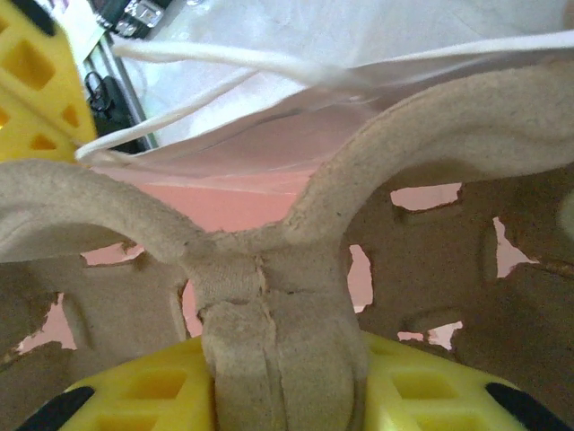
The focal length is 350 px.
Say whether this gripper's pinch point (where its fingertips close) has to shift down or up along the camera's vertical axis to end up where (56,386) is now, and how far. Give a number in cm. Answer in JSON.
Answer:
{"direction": "down", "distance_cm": 1.9}

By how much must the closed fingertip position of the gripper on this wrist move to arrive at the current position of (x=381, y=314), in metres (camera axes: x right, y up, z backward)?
(0.028, 0.006, -0.011)

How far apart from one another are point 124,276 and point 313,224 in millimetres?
64

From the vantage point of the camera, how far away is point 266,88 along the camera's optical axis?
14.63 inches

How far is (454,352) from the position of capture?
111 millimetres

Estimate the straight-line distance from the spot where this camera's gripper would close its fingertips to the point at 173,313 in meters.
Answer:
0.035

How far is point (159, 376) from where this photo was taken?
0.071m

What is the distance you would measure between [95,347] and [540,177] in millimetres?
140

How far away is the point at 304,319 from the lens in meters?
0.062

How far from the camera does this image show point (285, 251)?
6.4 centimetres

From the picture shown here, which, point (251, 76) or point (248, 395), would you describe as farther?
point (251, 76)

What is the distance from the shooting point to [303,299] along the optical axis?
0.211 ft

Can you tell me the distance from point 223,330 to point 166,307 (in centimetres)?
4.6

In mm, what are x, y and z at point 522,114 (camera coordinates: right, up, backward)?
(44, 19, -63)

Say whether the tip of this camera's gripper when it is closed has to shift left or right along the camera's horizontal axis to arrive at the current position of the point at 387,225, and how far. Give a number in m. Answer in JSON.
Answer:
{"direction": "right", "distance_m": 0.028}

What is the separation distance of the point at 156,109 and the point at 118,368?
45.1 cm

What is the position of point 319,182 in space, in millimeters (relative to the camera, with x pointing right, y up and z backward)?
(7, 6, -62)

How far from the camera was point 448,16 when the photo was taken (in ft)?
0.955

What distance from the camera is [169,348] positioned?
3.11 inches

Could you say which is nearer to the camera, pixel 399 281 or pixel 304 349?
pixel 304 349

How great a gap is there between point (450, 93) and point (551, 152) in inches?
1.20

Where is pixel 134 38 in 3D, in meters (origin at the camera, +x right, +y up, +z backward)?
(-0.193, 0.233, -0.456)

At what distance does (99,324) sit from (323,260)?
0.079 meters

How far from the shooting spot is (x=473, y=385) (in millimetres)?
62

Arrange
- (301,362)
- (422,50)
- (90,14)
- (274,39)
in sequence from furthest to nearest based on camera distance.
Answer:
(90,14) → (274,39) → (422,50) → (301,362)

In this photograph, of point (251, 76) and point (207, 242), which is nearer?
point (207, 242)

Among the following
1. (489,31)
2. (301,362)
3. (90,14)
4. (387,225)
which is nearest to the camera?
(301,362)
